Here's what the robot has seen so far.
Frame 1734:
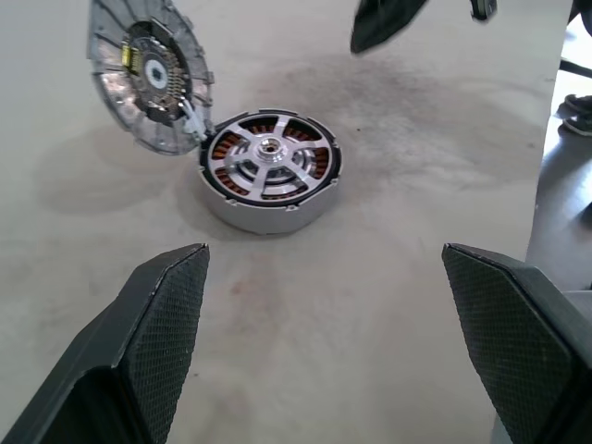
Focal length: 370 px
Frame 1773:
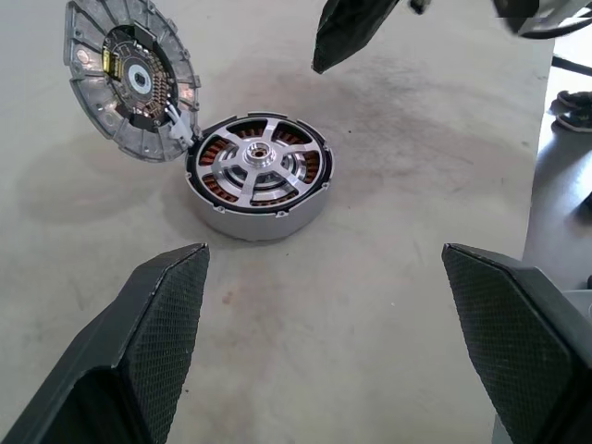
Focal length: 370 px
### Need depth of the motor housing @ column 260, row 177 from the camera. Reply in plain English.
Measured from the camera, the motor housing @ column 260, row 177 is 22.1 cm away.

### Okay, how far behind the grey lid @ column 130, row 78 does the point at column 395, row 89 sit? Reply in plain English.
Along the optical axis, the point at column 395, row 89 is offset behind the grey lid @ column 130, row 78 by 14.6 cm.

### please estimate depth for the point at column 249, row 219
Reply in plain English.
The point at column 249, row 219 is at a depth of 20.7 cm.

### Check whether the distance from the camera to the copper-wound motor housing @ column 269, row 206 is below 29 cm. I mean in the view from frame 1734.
Yep

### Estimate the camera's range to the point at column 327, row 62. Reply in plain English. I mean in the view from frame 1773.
The range from the camera to the point at column 327, row 62 is 19.4 cm.

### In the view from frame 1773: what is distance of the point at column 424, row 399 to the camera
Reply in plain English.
The point at column 424, row 399 has a depth from the camera of 17.5 cm.

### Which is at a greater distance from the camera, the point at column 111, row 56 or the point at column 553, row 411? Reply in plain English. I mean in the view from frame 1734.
Comparing how far the point at column 111, row 56 and the point at column 553, row 411 are from the camera, the farther is the point at column 111, row 56.

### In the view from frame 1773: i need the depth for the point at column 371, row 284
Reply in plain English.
The distance from the camera to the point at column 371, row 284 is 21.1 cm.

